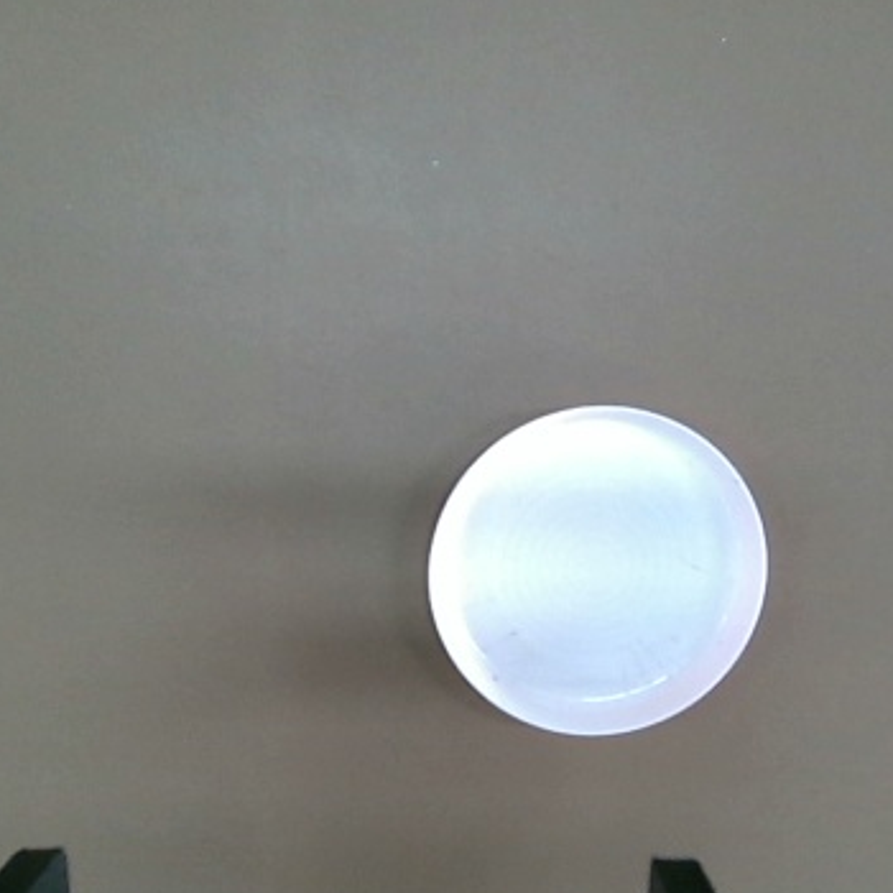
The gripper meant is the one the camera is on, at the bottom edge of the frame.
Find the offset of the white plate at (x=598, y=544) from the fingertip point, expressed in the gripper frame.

0.107 metres to the right, then 0.002 metres up, then 0.390 metres forward

